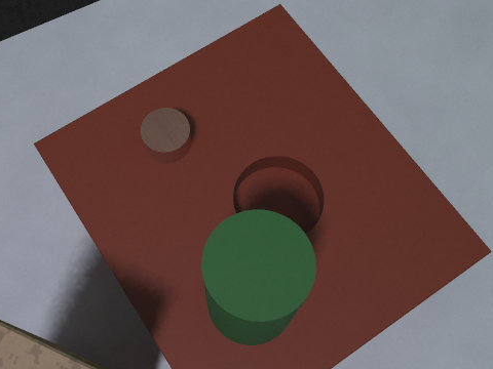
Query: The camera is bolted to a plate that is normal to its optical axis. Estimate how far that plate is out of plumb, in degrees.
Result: 69
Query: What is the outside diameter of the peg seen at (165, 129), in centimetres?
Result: 2.2
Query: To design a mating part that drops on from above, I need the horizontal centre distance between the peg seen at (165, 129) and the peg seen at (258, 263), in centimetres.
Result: 8.1
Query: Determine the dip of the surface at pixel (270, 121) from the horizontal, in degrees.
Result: 0
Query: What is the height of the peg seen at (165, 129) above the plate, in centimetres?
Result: 1.2
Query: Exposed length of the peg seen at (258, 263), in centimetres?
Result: 6.4
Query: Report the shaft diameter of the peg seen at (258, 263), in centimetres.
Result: 3.6
